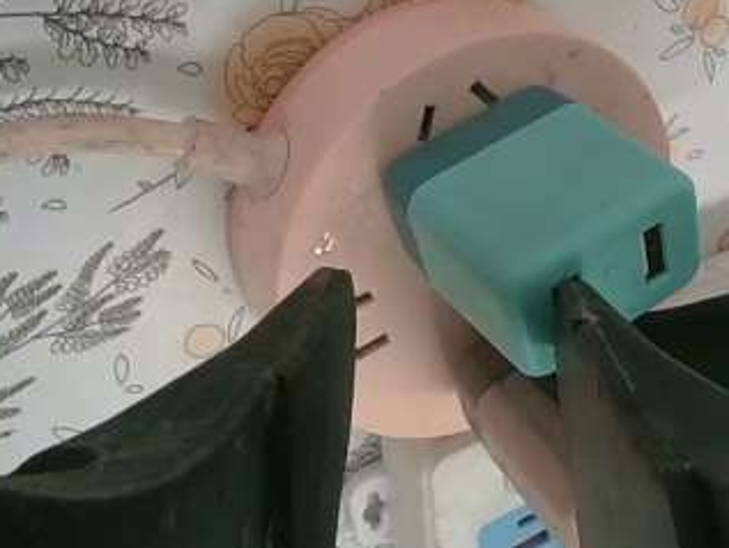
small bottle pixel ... small bottle not found
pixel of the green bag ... not in frame
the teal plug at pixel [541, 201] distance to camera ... 5.7 inches
